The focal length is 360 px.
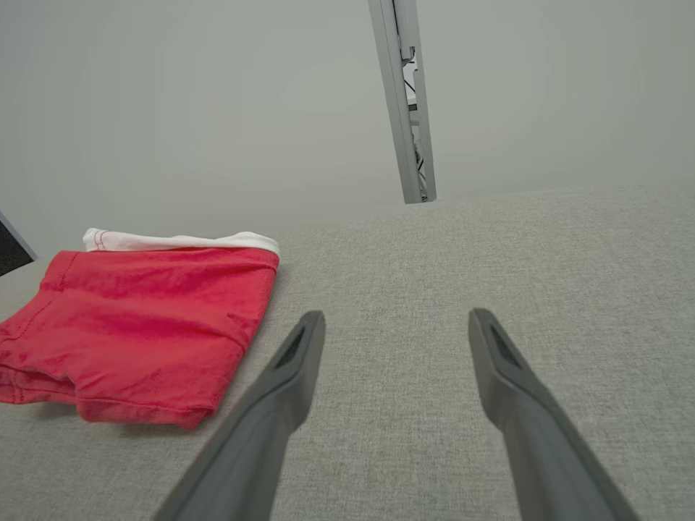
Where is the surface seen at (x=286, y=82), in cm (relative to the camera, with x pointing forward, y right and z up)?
(65.3, -10.3, 30.5)

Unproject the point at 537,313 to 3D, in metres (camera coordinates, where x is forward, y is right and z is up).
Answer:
(0.207, 0.117, -0.033)

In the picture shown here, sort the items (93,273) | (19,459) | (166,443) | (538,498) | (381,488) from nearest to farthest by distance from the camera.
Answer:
1. (538,498)
2. (381,488)
3. (166,443)
4. (19,459)
5. (93,273)

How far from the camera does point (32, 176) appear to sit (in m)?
0.872

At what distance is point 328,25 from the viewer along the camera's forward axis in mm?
596

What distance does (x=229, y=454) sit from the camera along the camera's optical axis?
0.209 ft

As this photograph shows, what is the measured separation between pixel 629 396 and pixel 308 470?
0.157 m

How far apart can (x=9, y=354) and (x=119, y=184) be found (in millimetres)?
707

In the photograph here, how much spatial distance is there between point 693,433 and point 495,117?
1.925 ft

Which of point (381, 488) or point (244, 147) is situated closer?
point (381, 488)

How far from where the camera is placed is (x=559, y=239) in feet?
0.897

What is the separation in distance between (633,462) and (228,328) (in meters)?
0.225

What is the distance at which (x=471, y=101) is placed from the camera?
23.76 inches

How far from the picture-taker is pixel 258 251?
0.981 feet

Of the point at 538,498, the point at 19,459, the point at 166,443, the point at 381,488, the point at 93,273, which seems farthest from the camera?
the point at 93,273

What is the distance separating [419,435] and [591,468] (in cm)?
11.8

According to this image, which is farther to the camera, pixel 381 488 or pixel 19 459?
pixel 19 459

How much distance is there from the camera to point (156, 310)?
24.9 centimetres

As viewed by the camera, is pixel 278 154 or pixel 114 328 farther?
pixel 278 154

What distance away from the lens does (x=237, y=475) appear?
2.37 inches

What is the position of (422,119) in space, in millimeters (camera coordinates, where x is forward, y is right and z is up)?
(641, 133, 249)

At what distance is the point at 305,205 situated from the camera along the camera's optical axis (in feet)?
2.522

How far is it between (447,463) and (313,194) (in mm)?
655
